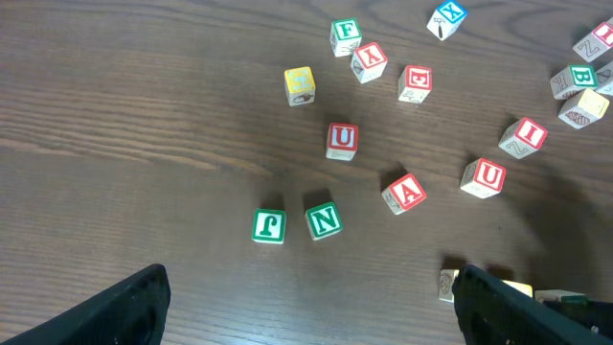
### gripper aperture needed for the green-lettered cube at <269, 220>? Tell me briefly.
About 3.0 centimeters.

### The red-faced cube at <403, 195>: how wide? Tell me briefly.
Best guess: 3.9 centimeters.

### Does the yellow-faced cube at <299, 76> fit in 7 centimeters of space side to side? Reply YES or NO.
YES

### The green-lettered cube at <269, 220> to the yellow-faced cube at <299, 76>, how far? Tell me briefly.
Approximately 16.5 centimeters.

